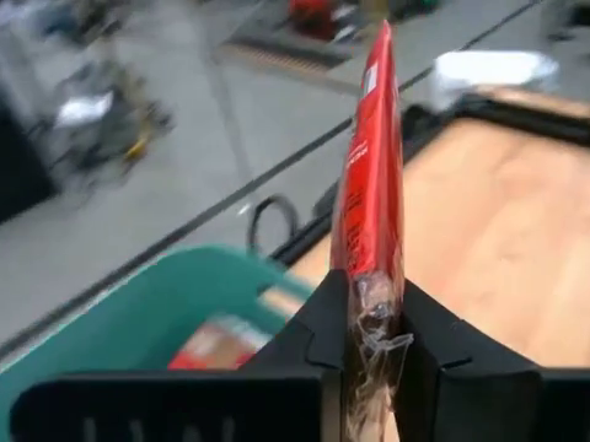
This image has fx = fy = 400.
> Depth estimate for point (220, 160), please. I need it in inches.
96.6 in.
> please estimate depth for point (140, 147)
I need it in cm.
I'd say 266.0 cm.
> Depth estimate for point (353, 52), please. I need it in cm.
384.2 cm from the camera.
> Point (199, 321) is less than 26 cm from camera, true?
no
